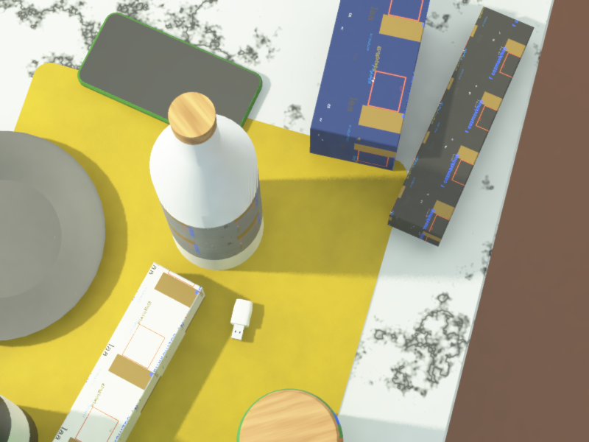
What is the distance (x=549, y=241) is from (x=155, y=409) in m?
1.004

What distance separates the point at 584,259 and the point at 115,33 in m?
1.002

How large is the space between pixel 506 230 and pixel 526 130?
0.491 feet

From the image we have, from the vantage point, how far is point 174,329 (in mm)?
1178

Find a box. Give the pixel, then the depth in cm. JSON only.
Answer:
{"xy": [367, 80], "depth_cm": 119.4}

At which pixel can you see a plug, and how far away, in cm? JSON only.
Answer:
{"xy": [241, 317], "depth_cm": 120.8}

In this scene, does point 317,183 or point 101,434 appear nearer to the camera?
point 101,434

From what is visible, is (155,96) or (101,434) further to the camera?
(155,96)

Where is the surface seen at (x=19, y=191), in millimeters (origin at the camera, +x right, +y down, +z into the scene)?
(-228, -24, 1243)

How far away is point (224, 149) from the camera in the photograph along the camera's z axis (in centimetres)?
101.2

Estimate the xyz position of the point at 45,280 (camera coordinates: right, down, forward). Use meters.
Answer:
(-0.204, 0.048, 1.224)

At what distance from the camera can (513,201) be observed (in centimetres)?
209.8

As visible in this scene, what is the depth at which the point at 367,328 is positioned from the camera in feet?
4.002

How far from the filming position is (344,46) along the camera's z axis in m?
1.201

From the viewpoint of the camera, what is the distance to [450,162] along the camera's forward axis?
1214 millimetres

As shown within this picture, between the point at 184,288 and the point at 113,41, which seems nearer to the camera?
the point at 184,288

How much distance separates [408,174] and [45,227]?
0.302 metres

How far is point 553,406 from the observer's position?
2030 millimetres

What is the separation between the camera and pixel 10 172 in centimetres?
124.4
